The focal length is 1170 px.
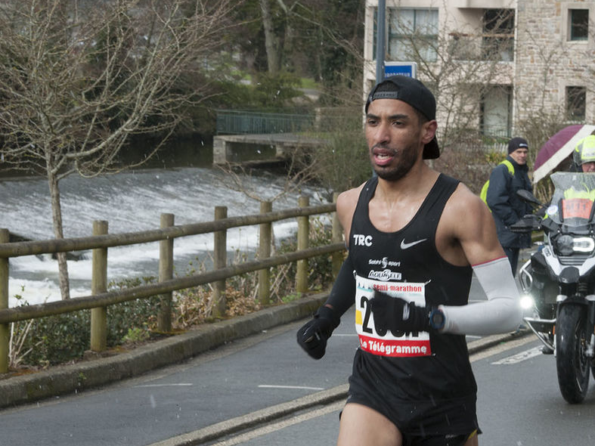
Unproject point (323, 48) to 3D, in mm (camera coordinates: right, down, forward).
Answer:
(1427, -9720, 65138)

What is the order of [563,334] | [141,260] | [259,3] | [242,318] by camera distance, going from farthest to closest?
[259,3] → [141,260] → [242,318] → [563,334]

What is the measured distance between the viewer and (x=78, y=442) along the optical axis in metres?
6.93

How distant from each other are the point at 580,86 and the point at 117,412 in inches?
1858

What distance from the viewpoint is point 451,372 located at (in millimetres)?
4108

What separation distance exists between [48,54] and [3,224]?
17394 mm

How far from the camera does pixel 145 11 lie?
69.9 feet

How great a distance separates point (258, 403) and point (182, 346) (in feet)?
7.12

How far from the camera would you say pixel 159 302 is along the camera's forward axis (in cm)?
1084

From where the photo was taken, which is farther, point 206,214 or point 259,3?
point 259,3

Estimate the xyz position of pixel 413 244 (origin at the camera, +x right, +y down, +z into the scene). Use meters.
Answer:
(0.40, 0.07, 4.04)

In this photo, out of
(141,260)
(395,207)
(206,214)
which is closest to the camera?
(395,207)

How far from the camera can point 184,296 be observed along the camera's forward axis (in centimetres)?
1208

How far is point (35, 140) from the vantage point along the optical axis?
15649 millimetres

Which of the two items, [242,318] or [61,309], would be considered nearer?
[61,309]

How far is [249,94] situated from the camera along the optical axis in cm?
6199

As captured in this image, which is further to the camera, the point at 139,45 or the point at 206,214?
the point at 206,214

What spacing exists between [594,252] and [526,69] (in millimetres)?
46671

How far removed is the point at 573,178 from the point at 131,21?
35.8 feet

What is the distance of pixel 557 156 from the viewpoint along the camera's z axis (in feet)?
73.2

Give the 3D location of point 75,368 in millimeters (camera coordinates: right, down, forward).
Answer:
(-1684, 1102, 8875)

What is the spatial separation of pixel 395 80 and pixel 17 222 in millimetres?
29388

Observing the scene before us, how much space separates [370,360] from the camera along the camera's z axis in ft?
13.7
